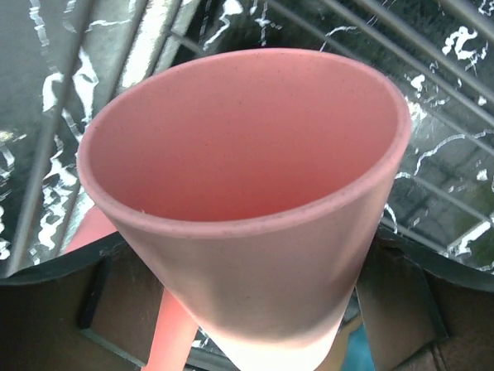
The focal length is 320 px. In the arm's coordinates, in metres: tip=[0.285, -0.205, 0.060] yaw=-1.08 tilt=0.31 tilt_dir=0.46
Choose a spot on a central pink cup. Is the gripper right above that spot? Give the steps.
Central pink cup: at (242, 168)
Going straight down, the gripper lands at: (261, 217)
Gap right in the picture ≈ -0.008 m
Gap up in the picture ≈ 0.030 m
Picture right, in the arm's axes = (cos(yaw), sin(yaw)) = (cos(-1.08), sin(-1.08)) = (0.471, -0.882)
Picture up, in the arm's axes = (-sin(yaw), cos(yaw)) = (0.882, 0.471)
Move = gap right * picture right + gap up * picture up = -0.008 * (0.471, -0.882) + 0.030 * (0.882, 0.471) = (0.023, 0.021) m
New position = tip + move = (0.285, -0.205) + (0.023, 0.021) = (0.308, -0.184) m
Length of the move = sqrt(0.023^2 + 0.021^2) = 0.031 m
Lined up (within 0.02 m)? 0.031 >= 0.02, so no
